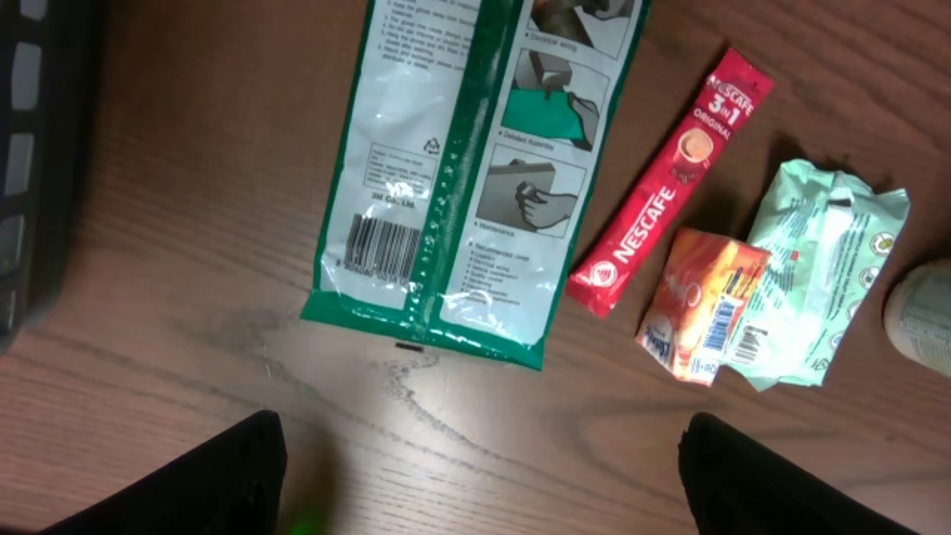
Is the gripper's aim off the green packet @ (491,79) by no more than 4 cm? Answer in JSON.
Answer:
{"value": false}
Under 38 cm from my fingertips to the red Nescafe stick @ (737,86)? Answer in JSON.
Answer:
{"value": true}
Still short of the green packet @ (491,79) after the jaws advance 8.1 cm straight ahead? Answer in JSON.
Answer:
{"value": true}
